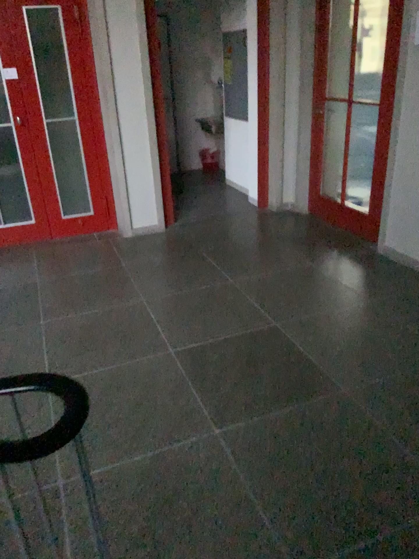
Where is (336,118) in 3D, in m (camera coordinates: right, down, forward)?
(1.14, -1.40, 4.20)

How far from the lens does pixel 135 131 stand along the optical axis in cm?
413

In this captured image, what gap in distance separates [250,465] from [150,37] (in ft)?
11.8

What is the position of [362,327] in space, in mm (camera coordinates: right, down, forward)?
(913, 321, 2775)

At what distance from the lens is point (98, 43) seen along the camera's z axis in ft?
12.7

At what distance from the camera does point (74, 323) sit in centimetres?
299

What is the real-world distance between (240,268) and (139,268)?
797mm

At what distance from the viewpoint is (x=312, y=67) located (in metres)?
4.30

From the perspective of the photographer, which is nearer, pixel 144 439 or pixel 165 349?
pixel 144 439

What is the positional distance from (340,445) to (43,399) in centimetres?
139

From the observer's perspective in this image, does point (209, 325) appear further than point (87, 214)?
No

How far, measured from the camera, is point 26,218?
4.32m

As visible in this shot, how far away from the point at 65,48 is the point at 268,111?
199 centimetres

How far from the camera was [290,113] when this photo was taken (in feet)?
15.2

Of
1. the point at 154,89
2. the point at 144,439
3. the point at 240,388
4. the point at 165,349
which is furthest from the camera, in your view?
the point at 154,89

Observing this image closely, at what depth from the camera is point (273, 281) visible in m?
3.40

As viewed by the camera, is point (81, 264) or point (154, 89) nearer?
point (81, 264)

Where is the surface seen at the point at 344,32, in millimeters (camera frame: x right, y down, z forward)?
(1143, -2017, 3918)

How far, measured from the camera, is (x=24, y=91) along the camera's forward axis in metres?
3.92

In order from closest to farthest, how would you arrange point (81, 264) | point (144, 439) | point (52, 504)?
point (52, 504)
point (144, 439)
point (81, 264)

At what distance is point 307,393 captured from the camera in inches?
89.4

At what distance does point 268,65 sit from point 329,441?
3752 mm

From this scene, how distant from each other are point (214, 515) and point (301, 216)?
349cm
